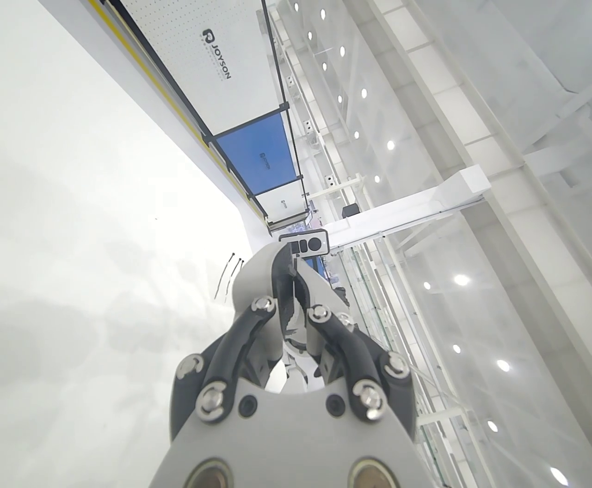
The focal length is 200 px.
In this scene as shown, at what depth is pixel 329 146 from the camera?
4533 millimetres

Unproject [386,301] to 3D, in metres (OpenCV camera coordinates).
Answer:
(2.090, 1.154, 4.430)

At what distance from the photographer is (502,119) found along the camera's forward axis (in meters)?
2.55

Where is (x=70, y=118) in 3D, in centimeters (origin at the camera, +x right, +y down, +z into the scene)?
(-22.4, -13.3, 21.1)

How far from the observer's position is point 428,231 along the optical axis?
3667 millimetres

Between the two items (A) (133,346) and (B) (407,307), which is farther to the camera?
(B) (407,307)

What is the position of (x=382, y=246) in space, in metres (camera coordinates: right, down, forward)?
(2.013, -0.031, 4.472)

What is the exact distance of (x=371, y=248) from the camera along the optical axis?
4.57 m

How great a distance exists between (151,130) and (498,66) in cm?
400.2

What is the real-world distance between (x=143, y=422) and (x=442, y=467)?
19.761 ft

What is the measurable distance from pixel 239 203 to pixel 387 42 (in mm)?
3701

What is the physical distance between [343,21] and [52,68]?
5.42 metres

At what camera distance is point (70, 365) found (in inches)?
6.03

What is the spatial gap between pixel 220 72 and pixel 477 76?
10.896 ft

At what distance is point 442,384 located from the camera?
3844mm

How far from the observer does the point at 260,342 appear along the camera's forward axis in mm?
86

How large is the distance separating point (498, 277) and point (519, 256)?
1.226 ft

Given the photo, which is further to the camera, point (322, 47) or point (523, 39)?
point (322, 47)

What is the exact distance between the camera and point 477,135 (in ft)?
8.91

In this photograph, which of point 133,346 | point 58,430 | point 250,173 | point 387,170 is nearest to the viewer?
point 58,430

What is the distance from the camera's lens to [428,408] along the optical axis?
3977 mm

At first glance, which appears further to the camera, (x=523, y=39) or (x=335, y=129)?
(x=335, y=129)

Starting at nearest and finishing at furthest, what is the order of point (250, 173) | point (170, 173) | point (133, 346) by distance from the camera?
point (133, 346)
point (170, 173)
point (250, 173)
